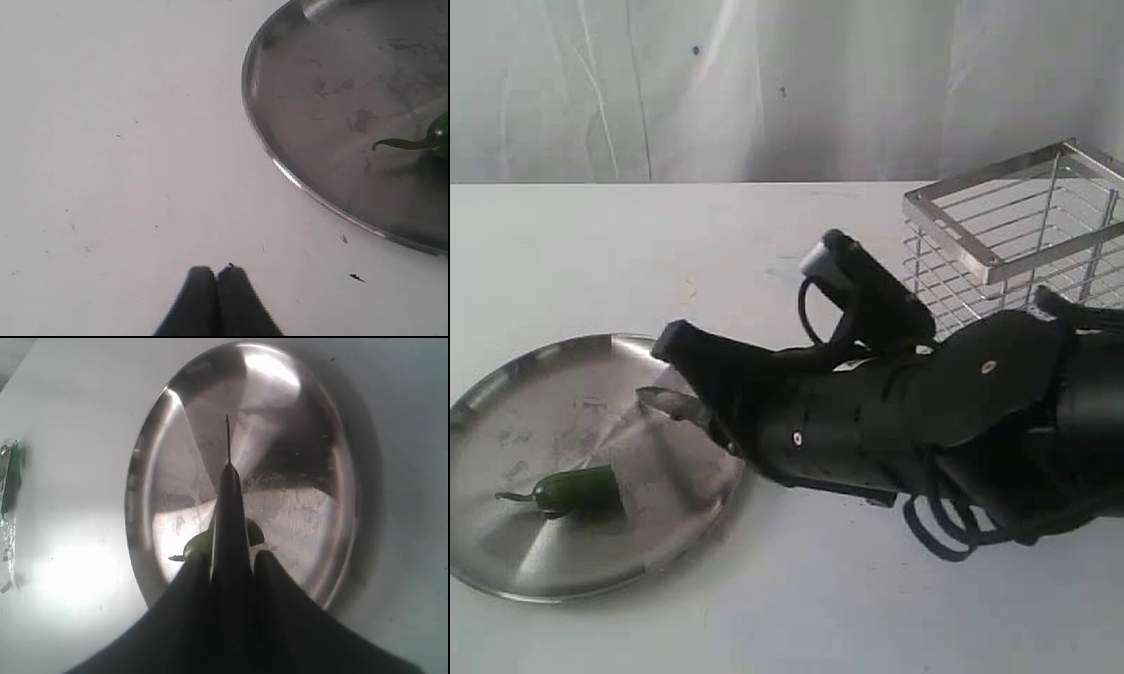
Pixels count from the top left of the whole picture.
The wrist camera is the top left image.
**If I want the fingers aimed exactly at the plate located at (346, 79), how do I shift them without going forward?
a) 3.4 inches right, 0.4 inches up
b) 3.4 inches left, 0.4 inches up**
a

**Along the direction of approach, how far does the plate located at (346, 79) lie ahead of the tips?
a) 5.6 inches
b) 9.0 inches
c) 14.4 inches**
b

